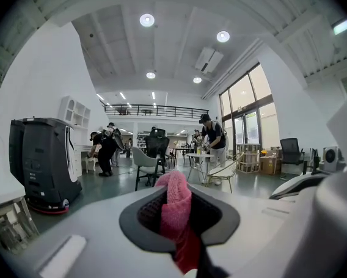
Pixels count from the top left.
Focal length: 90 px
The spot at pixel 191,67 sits 4.8 meters from the camera.
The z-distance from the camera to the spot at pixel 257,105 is 2.9 meters.
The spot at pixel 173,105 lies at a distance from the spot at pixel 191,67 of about 2.8 meters.
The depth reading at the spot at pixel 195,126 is 6.3 meters.
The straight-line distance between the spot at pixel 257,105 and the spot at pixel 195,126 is 3.9 meters.
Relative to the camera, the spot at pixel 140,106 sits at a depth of 6.1 meters.
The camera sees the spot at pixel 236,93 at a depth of 4.2 meters.
